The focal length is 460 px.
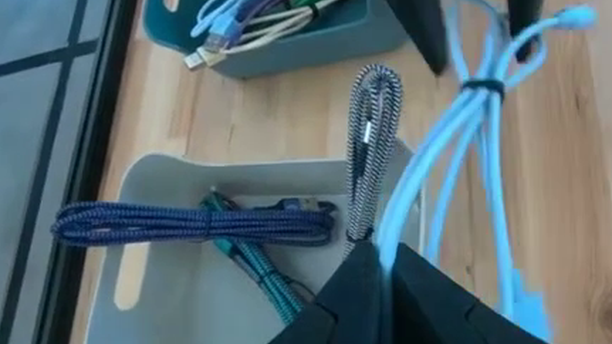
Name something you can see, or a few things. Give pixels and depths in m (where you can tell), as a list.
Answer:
- grey bin (155,299): 0.320 m
- light blue cable (494,185)

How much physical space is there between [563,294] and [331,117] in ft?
0.639

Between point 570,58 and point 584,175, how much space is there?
7.8 cm

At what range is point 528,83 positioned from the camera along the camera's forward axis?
0.939ft

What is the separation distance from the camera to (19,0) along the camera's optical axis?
2.541m

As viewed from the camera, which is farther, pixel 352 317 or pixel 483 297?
pixel 483 297

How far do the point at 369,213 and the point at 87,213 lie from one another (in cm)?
16.2

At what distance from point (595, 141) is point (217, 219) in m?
0.231

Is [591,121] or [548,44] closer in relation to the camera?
[591,121]

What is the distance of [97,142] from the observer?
0.448 metres

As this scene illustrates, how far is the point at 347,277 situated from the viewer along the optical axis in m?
0.084

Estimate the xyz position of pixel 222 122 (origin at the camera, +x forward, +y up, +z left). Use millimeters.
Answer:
(395, 41, 70)

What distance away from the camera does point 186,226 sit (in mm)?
285

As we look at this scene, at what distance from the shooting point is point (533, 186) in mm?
265

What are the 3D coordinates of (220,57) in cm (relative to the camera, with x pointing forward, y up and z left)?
(33.7, 8.1, 6.0)

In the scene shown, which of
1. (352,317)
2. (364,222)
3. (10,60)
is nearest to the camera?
(352,317)

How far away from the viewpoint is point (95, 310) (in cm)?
28.6

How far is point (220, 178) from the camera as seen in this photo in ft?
1.042
